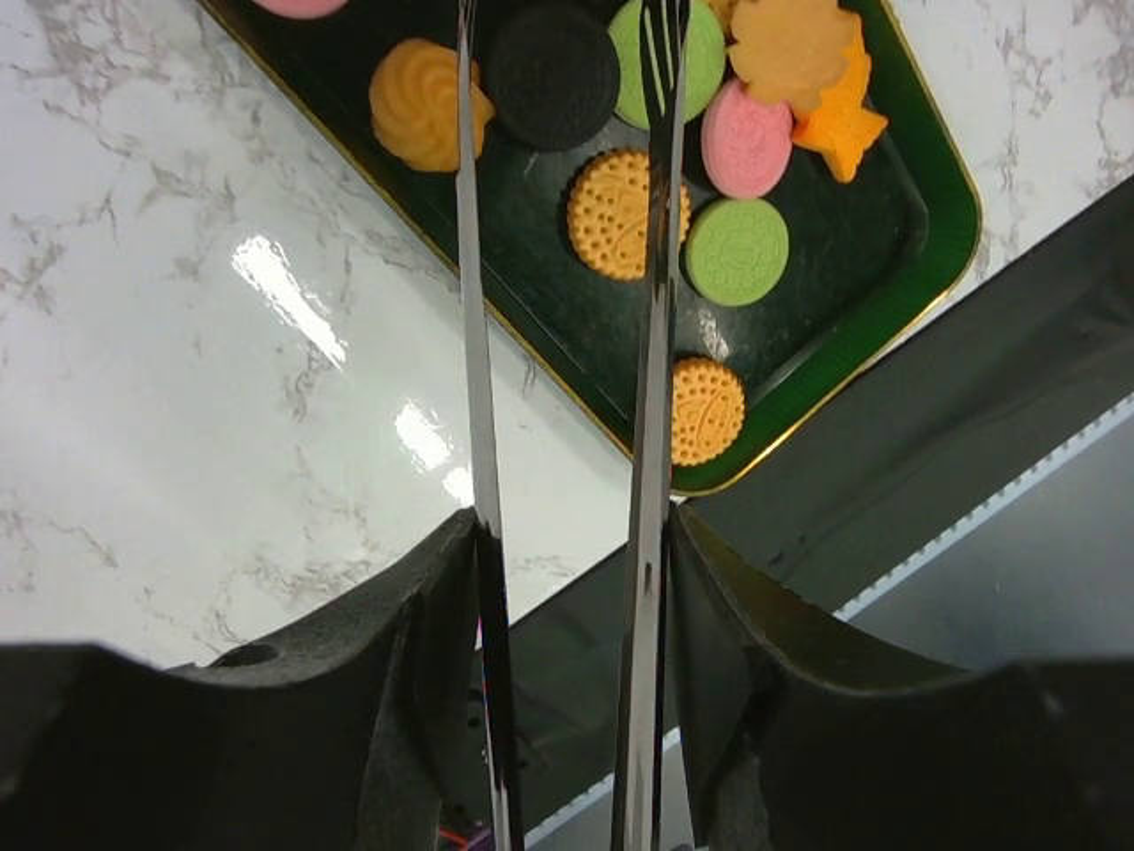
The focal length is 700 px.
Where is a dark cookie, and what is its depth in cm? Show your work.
Position in the image: (553, 61)
Edges: (488, 75), (619, 75)
Size in pixels = 619 - 488 = 131 px
Actual size ~ 4.4 cm
Depth = focal length * actual size / size in pixels = 700 * 4.4 / 131 = 23.5 cm
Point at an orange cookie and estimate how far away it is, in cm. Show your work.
Position in the image: (608, 204)
Edges: (607, 155), (607, 275)
Size in pixels = 275 - 155 = 120 px
Actual size ~ 4.4 cm
Depth = focal length * actual size / size in pixels = 700 * 4.4 / 120 = 25.7 cm
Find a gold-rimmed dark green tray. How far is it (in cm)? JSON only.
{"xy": [883, 243], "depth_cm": 30.7}
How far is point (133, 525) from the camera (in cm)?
27.4
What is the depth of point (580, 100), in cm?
23.7
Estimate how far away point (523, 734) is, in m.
0.357
